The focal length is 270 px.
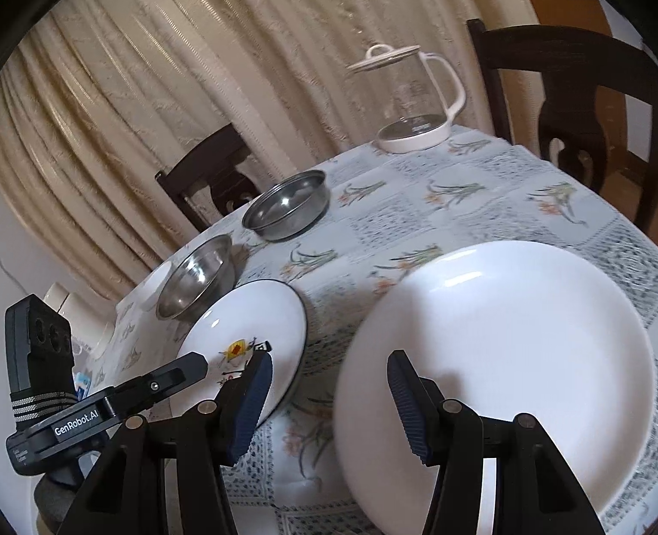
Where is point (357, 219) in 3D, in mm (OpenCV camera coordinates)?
(37, -62, 334)

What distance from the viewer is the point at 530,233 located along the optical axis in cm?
19.2

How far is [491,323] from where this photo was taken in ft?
0.515

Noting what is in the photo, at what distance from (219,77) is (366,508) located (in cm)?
80.0

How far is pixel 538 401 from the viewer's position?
10.7 centimetres

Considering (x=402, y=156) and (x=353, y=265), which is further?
(x=402, y=156)

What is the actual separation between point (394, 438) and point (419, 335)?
0.242ft

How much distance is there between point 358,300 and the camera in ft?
0.778

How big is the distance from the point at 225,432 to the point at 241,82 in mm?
725

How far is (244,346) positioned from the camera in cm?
25.3

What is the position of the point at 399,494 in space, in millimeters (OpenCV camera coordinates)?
(36, 114, 94)

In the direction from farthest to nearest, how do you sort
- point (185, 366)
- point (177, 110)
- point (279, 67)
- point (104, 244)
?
point (104, 244), point (177, 110), point (279, 67), point (185, 366)

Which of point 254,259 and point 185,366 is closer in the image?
point 185,366

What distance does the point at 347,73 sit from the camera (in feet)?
2.127

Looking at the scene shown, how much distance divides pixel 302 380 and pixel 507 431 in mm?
170

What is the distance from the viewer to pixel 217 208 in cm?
82.8

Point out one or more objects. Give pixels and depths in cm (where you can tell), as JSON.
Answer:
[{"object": "plain white plate", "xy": [523, 349], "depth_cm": 13.4}, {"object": "yellow-and-black drawing", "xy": [236, 350], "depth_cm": 25.6}, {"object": "white lid", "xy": [393, 56]}]

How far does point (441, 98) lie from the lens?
1.220ft
